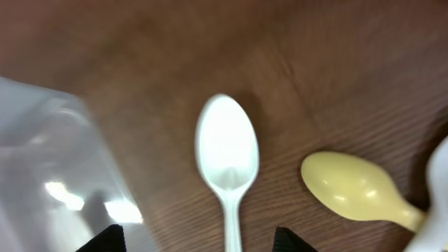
(1) What's the yellow spoon's width? Roughly is fine.
Solution: 3 cm
(2) Let me know the depth of the yellow spoon. Roughly is fine.
Solution: 14 cm
